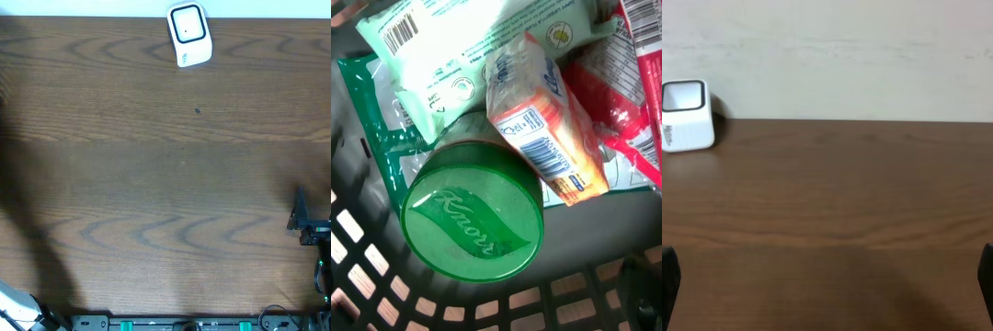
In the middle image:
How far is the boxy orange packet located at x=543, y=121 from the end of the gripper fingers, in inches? approx 2.4 inches
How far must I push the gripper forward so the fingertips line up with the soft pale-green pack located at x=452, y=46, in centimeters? Roughly 10.1 centimeters ahead of the tips.
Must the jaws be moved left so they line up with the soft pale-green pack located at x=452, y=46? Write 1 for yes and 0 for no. 1
